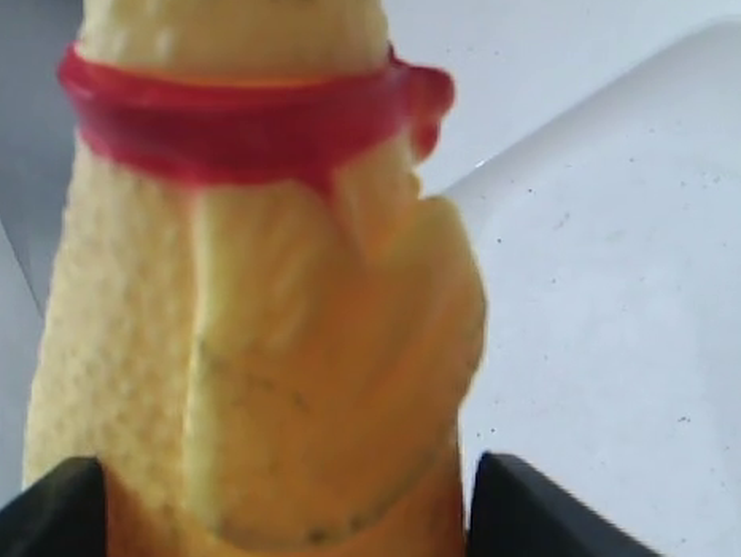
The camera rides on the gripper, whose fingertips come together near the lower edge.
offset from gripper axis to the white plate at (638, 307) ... 5.7 inches right / 1.2 inches down
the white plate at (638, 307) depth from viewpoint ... 12.8 inches
